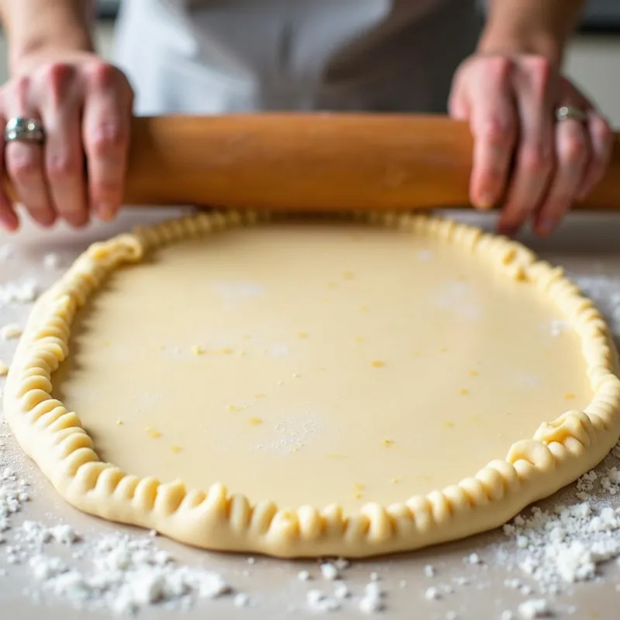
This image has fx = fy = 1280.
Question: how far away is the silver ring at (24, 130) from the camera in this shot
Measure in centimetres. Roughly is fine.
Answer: 68 centimetres

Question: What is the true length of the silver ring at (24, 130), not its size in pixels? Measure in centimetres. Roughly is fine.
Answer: 2 centimetres

